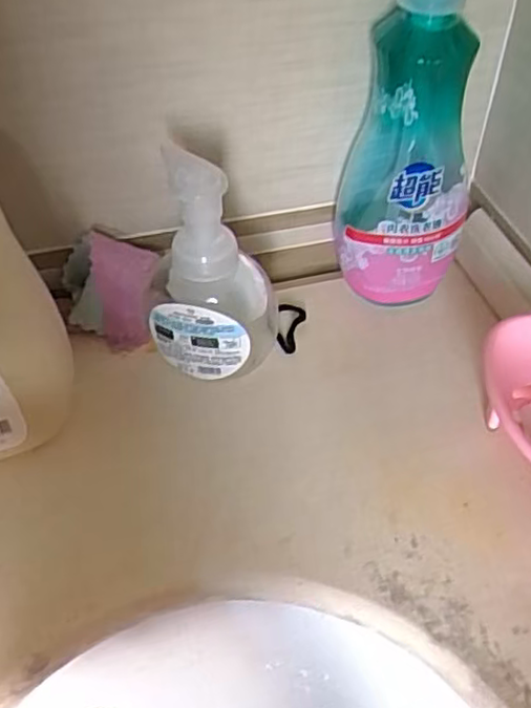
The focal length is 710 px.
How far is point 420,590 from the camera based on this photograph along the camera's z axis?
41.8 centimetres

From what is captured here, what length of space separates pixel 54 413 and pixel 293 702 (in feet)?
0.79

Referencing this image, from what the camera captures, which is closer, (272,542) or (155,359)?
(272,542)

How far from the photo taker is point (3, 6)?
1.321 ft

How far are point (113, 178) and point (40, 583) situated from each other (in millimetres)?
275

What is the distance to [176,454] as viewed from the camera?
0.48 meters

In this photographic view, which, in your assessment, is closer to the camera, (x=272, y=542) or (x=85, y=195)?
(x=272, y=542)

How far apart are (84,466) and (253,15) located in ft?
1.03

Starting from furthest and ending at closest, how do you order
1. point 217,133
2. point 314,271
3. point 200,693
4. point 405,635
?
point 314,271 → point 217,133 → point 200,693 → point 405,635

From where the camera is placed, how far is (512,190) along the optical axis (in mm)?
552

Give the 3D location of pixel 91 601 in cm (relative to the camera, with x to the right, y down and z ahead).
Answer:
(-9.9, 14.1, 41.6)

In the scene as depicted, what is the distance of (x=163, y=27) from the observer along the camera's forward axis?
1.432 ft

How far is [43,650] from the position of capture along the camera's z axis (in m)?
0.40

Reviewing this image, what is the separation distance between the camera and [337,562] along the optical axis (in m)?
0.43

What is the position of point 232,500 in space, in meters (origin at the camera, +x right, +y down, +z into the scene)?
(-0.021, 0.094, 0.459)

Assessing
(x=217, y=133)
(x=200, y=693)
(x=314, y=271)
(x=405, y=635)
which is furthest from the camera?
(x=314, y=271)

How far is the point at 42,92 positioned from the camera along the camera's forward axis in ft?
1.48

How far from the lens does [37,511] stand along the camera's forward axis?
45.5 cm

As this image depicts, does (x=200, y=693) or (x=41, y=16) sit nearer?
(x=41, y=16)

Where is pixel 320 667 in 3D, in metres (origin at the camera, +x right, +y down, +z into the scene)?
(0.036, 0.201, 0.464)

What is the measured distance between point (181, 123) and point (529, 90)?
0.26 m

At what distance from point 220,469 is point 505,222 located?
1.012 feet

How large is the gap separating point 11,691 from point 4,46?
0.36 meters
